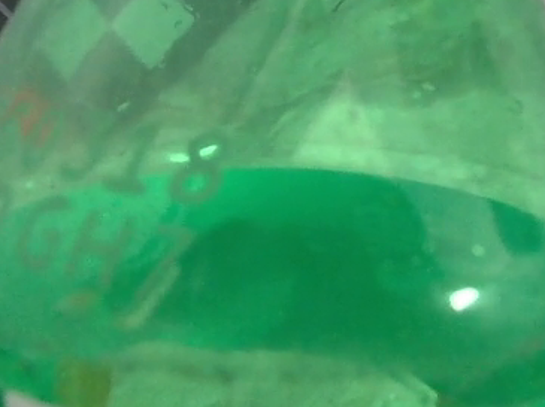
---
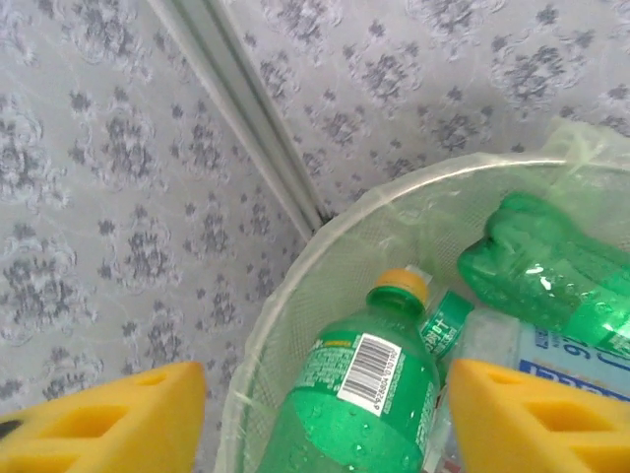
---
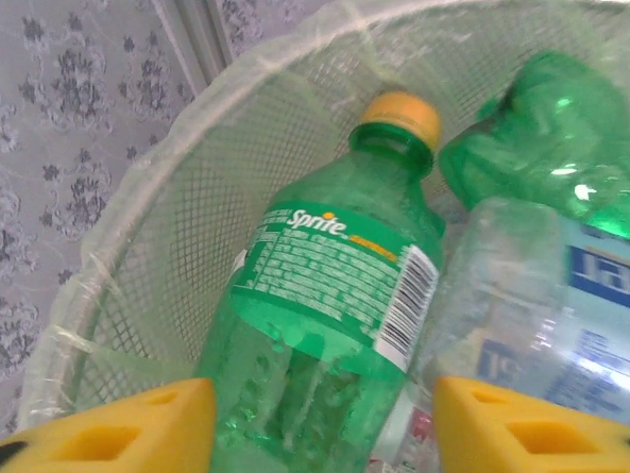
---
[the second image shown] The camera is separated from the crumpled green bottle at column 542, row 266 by 0.18 m.
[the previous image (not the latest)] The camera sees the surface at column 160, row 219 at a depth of 0.33 m.
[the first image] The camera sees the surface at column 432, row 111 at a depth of 0.25 m.
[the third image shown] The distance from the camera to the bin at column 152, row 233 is 0.11 m.
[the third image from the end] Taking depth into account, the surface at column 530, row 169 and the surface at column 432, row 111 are 0.05 m apart.
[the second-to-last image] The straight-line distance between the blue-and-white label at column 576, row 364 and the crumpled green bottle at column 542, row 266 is 0.05 m.
